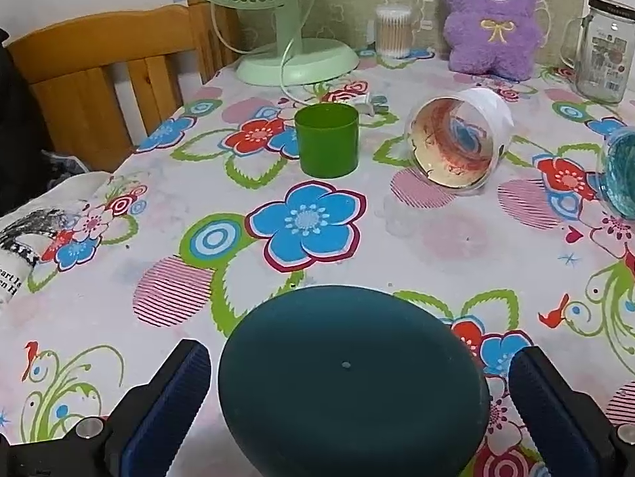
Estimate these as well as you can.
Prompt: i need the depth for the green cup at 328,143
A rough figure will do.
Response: ~12in.

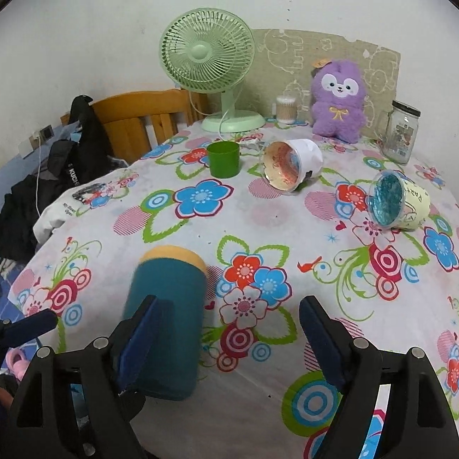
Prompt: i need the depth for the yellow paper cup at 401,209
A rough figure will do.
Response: ~8in.

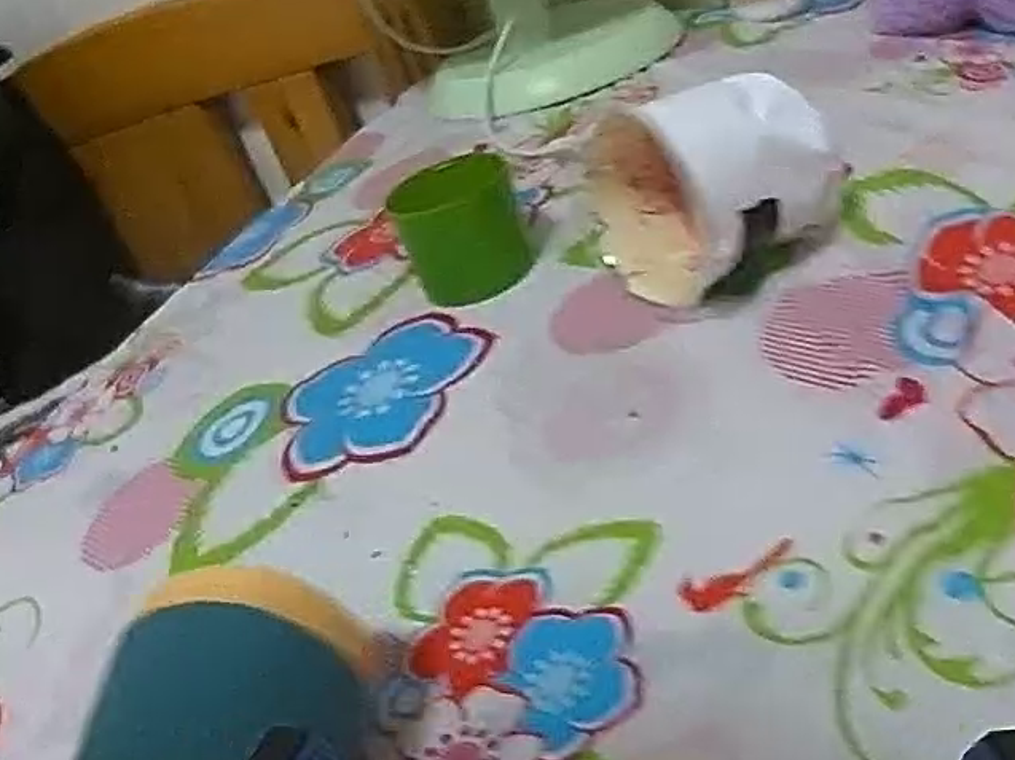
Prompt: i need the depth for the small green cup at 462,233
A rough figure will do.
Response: ~14in.

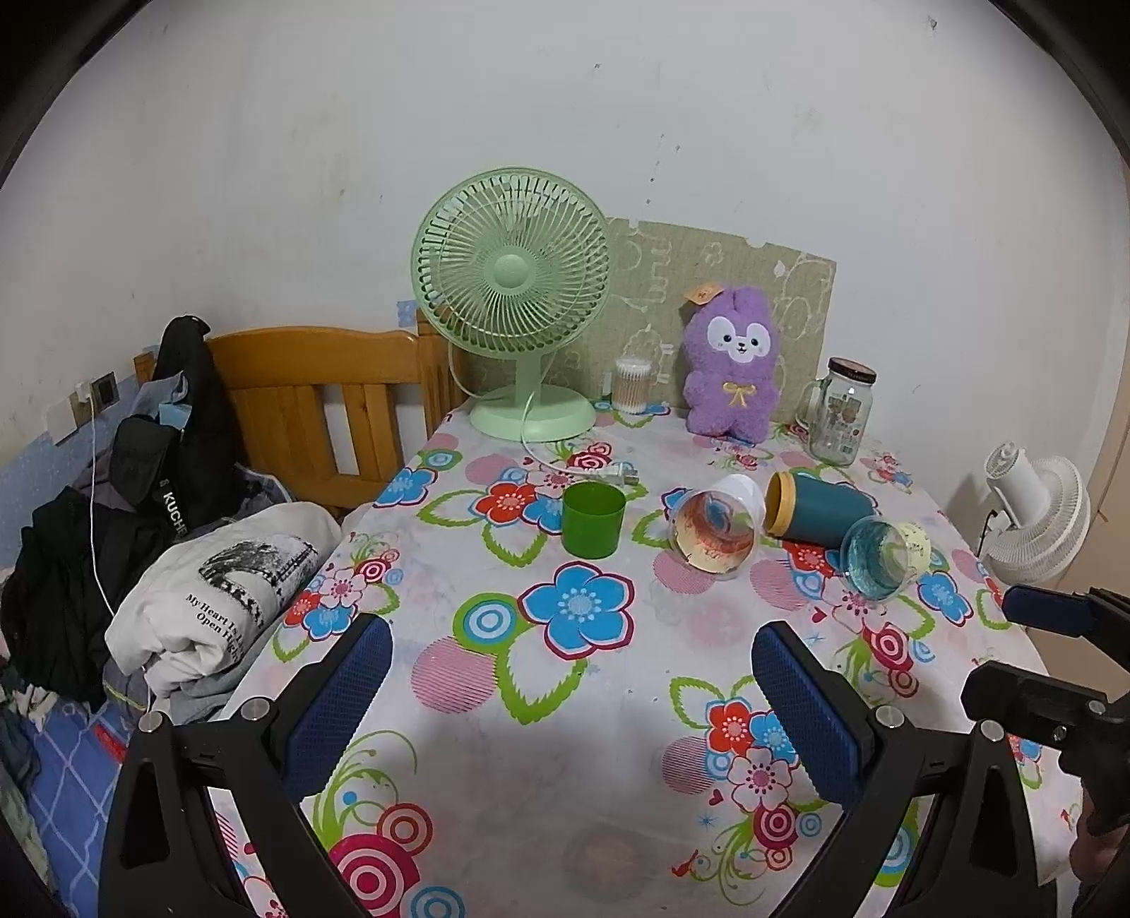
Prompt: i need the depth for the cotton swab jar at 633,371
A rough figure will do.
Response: ~24in.

